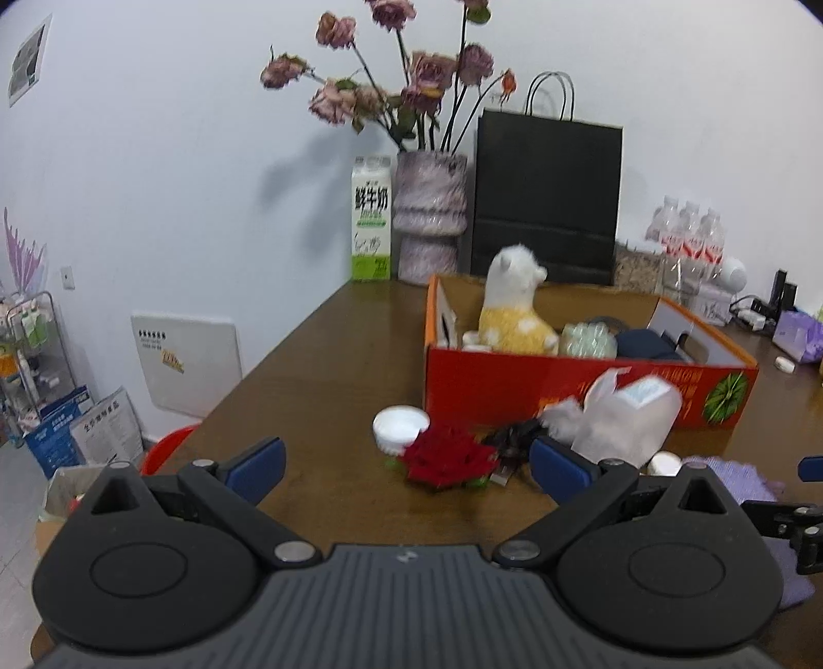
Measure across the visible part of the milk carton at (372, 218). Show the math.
Actual span ≈ 7.0 cm
Opposite edges: (352, 218), (391, 218)
Span in pixels = 391 - 352 = 39 px
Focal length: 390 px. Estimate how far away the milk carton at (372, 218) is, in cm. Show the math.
Distance from the camera = focal length · actual span / span in pixels = 390 · 7.0 / 39 = 70.0 cm
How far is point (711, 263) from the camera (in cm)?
61.9
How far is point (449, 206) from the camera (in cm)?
62.4
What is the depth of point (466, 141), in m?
0.67
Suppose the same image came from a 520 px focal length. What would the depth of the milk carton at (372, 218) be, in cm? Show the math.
Distance from the camera = focal length · actual span / span in pixels = 520 · 7.0 / 39 = 93.3 cm
